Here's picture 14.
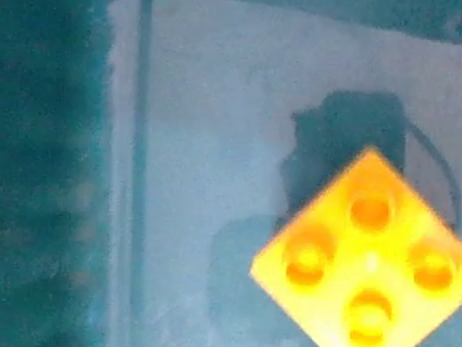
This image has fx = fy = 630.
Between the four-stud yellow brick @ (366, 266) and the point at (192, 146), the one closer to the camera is the four-stud yellow brick @ (366, 266).
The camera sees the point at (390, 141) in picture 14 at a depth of 149 mm.
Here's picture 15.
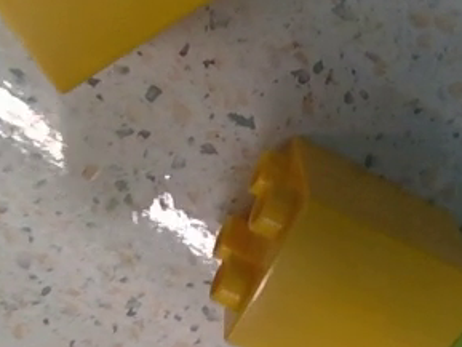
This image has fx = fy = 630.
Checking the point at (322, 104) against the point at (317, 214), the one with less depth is the point at (317, 214).
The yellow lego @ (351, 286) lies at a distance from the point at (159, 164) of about 48 mm.
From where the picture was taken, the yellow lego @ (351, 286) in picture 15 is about 104 mm away.
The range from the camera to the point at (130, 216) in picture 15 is 135 mm.
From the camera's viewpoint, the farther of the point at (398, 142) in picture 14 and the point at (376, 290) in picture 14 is the point at (398, 142) in picture 14.
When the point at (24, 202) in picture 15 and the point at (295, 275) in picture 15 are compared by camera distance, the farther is the point at (24, 202) in picture 15.
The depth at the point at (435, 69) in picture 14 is 146 mm.
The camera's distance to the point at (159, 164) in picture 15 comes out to 130 mm.
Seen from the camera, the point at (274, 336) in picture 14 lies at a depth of 158 mm.
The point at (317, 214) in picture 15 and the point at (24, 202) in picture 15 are 66 mm apart.
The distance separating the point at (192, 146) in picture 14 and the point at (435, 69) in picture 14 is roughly 61 mm.
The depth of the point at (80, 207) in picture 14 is 159 mm.
